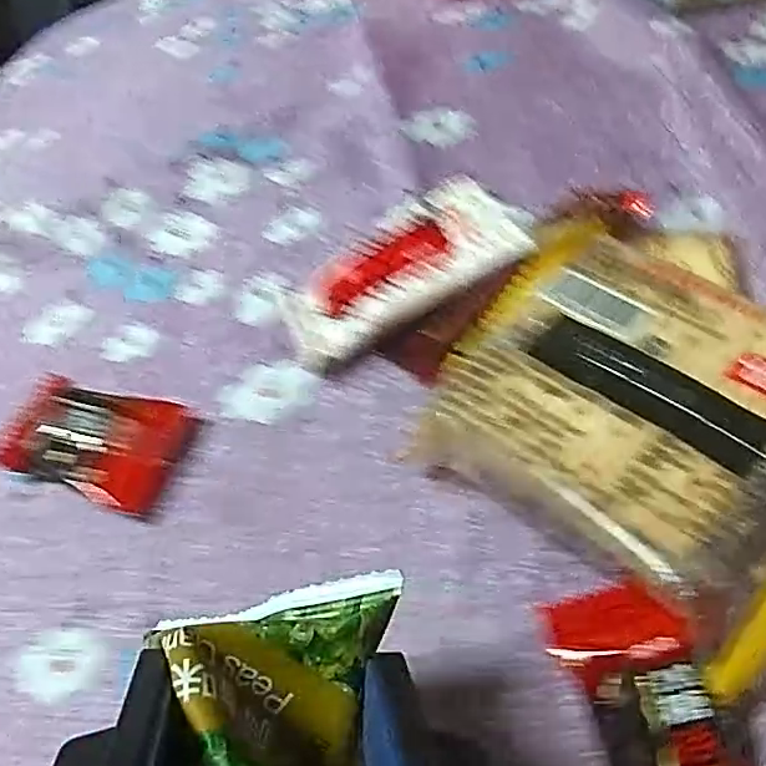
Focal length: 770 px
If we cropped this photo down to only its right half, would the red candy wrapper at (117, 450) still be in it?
no
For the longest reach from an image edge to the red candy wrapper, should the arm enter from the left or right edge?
right
